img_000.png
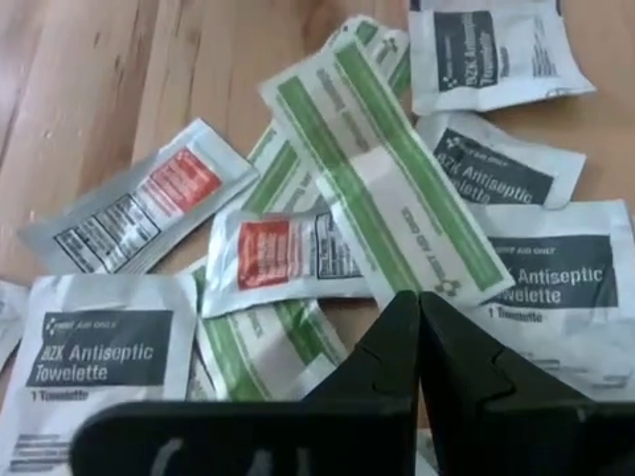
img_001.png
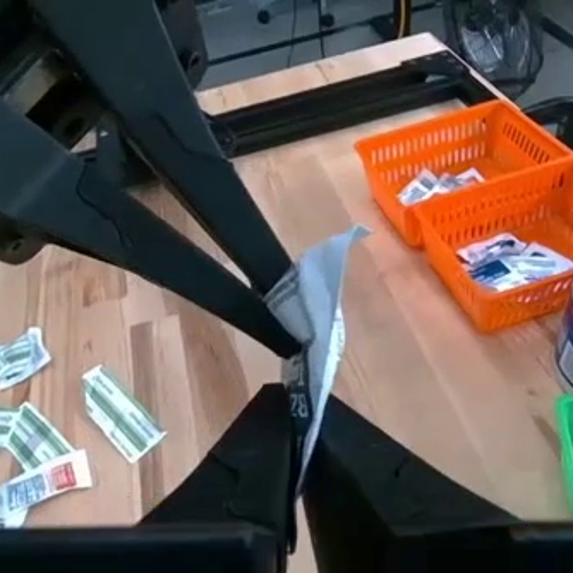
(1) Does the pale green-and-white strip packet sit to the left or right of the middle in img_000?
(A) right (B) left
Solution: A
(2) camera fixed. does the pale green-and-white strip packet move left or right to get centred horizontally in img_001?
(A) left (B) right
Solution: B
